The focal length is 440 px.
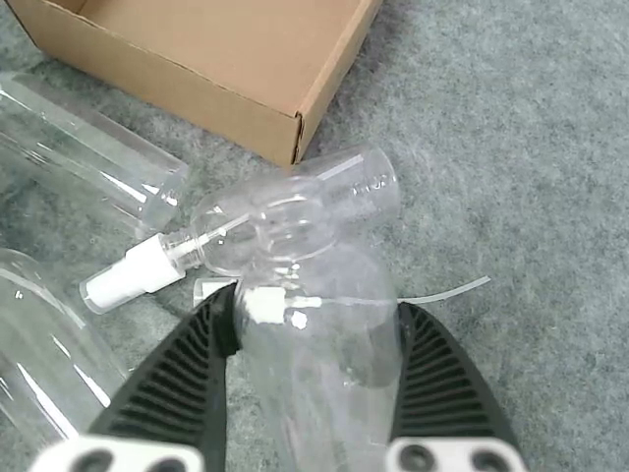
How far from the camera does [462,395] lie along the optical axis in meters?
0.09

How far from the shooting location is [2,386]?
197mm

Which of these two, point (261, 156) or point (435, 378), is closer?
point (435, 378)

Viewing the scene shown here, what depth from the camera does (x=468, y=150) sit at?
0.26 m

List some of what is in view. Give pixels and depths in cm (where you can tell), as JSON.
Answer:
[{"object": "clear bottle", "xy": [319, 384]}, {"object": "capped bottle", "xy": [286, 221], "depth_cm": 14.2}]

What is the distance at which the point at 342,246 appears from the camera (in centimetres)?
13.7

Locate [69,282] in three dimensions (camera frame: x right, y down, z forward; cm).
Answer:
(-12.1, 2.2, 21.2)

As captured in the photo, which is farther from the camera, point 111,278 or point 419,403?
point 111,278

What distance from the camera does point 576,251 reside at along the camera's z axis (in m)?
0.25

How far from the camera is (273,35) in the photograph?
10.39 inches

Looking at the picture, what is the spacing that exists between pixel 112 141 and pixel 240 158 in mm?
62

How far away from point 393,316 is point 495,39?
234 mm

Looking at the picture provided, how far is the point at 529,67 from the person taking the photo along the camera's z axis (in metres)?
0.28

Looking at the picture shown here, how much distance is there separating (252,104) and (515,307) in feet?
0.55

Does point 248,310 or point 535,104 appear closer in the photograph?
point 248,310

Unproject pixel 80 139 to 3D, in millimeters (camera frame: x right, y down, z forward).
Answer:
(-114, -46, 208)

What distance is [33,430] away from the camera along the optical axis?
0.19 metres
